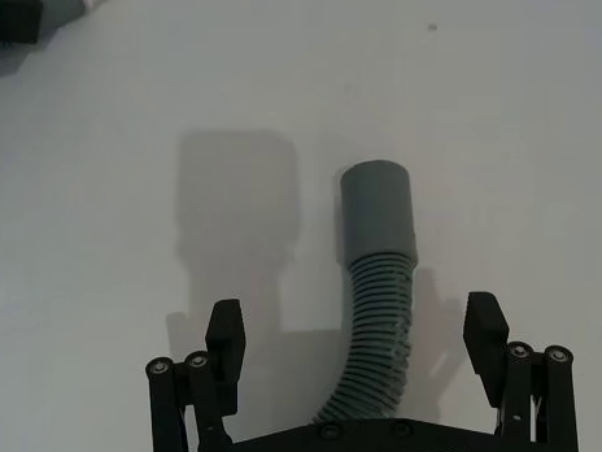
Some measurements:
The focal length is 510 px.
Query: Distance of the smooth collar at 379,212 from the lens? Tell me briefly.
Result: The camera is 195 mm from the smooth collar at 379,212.
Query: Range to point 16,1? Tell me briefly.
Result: It's roughly 220 mm from the lens.
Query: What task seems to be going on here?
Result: Picking up or positioning a hose
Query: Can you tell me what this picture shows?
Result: A grey ribbed hose with a smooth end lies on a plain pale surface between the two black fingers of a gripper.
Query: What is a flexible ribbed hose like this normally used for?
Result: It is normally used to carry water or air, such as for draining an appliance or for a vacuum cleaner.
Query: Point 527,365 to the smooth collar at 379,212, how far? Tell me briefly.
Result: Close to 79 mm.
